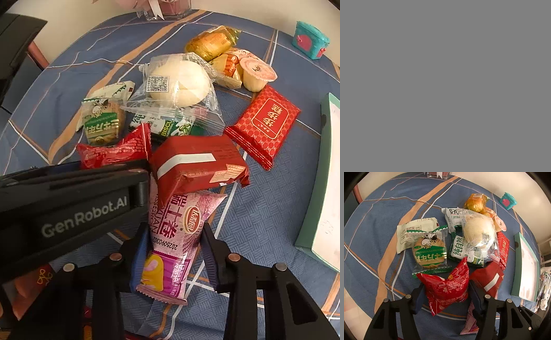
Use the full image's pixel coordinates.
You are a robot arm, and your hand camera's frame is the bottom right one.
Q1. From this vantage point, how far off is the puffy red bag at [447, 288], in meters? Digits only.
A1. 0.08

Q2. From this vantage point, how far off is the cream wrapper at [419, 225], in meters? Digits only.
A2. 0.13

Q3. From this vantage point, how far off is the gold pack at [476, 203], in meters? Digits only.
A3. 0.14

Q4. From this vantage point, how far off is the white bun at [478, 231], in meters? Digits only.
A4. 0.10

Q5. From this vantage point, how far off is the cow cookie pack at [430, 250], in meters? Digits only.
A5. 0.11

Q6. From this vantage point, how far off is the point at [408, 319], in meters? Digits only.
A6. 0.04

